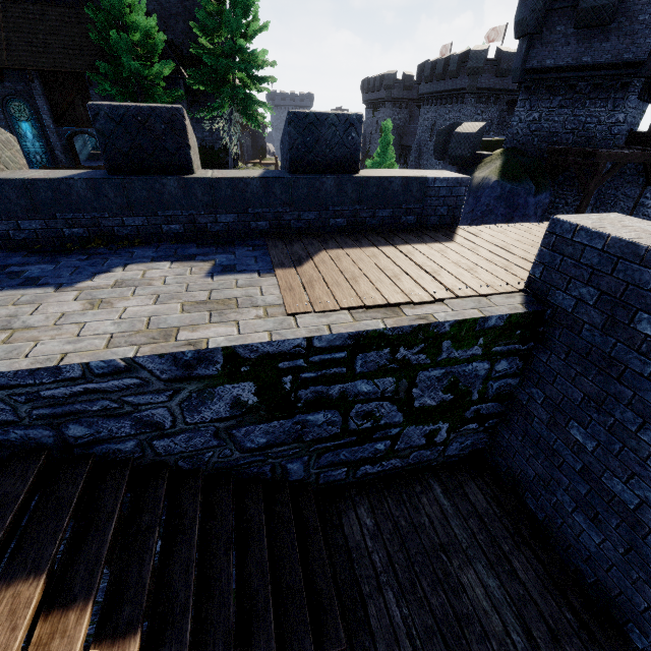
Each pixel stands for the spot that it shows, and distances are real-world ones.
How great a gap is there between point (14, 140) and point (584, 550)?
10559 mm

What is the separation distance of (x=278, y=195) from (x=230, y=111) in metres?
19.2

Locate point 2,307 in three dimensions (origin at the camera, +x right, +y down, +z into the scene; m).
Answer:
(-3.67, -0.20, 3.70)

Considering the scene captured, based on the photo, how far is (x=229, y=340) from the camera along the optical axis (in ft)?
10.8

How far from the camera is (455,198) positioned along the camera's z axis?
22.1 feet

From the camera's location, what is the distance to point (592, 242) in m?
3.47

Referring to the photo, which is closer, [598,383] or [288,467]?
[598,383]

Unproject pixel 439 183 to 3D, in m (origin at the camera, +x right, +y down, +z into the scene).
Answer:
(2.28, -2.82, 6.48)

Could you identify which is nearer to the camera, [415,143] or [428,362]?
[428,362]

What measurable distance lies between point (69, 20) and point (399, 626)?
3073 cm

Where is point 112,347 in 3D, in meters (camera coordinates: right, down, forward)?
(-2.05, 0.21, 3.13)

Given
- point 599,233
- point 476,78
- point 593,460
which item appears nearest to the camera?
point 599,233

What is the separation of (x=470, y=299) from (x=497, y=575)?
348 centimetres

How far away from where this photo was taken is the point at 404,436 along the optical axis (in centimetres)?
470

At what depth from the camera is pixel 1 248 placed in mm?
5277

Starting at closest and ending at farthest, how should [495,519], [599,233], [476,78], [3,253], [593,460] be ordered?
[599,233], [593,460], [495,519], [3,253], [476,78]

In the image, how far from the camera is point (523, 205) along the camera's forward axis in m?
16.0

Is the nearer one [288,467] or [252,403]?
[252,403]

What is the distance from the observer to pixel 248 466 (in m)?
4.21

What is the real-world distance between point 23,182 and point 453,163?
21249 mm

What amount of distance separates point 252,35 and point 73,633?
25026 mm

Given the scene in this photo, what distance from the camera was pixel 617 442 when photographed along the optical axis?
3.44m

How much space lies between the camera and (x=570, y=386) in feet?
12.8
